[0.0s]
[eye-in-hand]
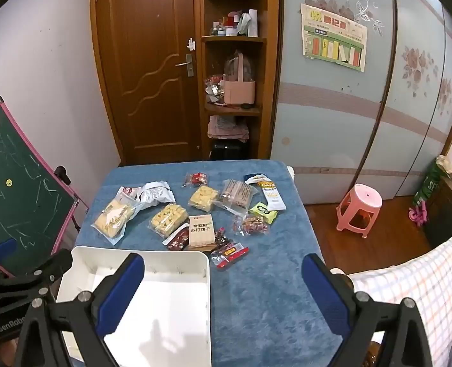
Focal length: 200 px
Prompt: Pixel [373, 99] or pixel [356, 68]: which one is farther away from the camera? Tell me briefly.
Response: Pixel [373, 99], by depth.

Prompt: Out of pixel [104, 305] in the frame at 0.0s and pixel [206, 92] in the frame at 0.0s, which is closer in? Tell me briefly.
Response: Pixel [104, 305] in the frame at 0.0s is nearer.

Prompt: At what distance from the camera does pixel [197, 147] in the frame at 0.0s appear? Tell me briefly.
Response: Roughly 176.0 centimetres.

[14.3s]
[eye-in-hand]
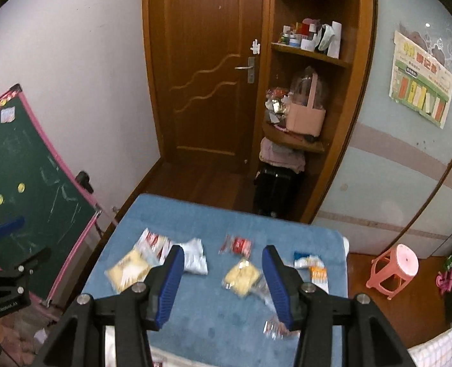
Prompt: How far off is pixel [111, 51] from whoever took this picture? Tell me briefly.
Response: Roughly 82.9 centimetres from the viewpoint.

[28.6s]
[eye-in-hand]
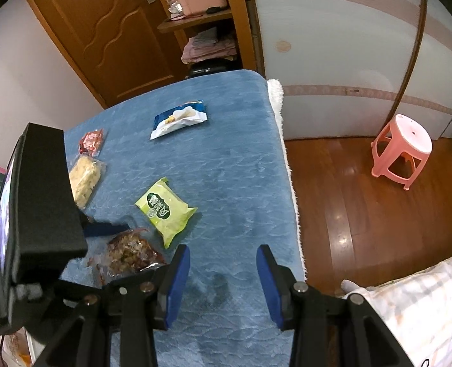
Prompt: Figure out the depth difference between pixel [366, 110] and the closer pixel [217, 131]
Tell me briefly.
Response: Around 52.6 centimetres, I think.

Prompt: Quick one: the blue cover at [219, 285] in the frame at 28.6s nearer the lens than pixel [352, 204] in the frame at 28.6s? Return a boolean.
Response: true

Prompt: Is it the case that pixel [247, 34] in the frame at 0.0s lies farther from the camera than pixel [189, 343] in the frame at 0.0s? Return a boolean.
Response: true

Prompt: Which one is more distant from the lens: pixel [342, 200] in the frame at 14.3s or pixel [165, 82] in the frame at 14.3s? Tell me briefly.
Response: Pixel [165, 82] in the frame at 14.3s.

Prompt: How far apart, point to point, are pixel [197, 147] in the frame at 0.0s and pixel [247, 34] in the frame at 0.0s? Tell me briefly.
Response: 113.3 centimetres or so.

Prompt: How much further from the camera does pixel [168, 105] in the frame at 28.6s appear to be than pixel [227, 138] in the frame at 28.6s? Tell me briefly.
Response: 6.1 centimetres.

